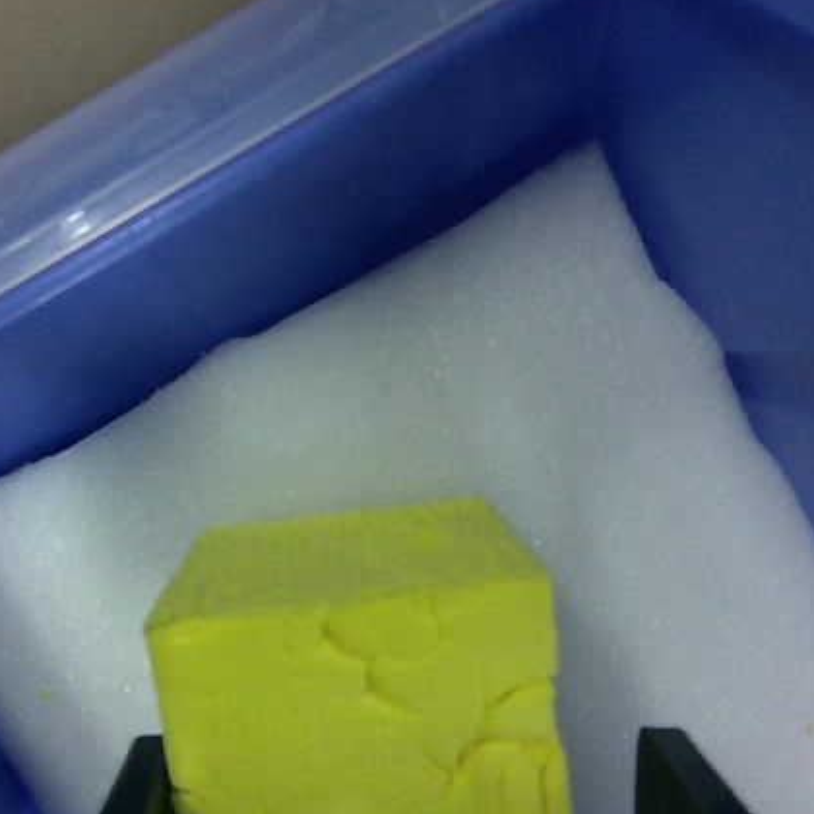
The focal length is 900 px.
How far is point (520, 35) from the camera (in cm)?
15.1
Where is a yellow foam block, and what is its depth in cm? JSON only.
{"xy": [353, 665], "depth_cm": 12.9}
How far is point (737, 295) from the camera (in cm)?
16.5
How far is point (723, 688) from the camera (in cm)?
19.2
